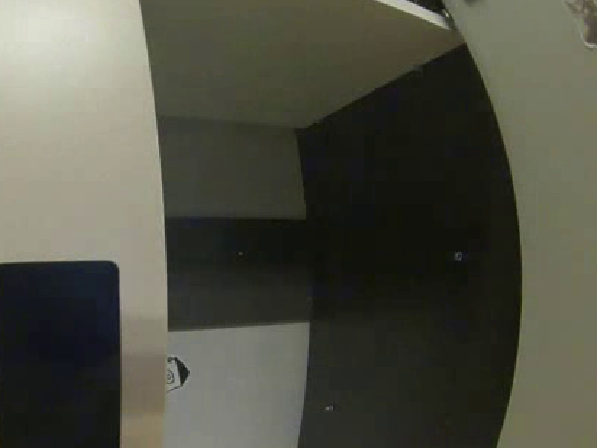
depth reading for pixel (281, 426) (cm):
49
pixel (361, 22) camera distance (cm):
29
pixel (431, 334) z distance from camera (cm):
35
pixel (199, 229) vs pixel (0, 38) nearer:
pixel (0, 38)
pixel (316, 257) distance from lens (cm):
50
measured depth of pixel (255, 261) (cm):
48
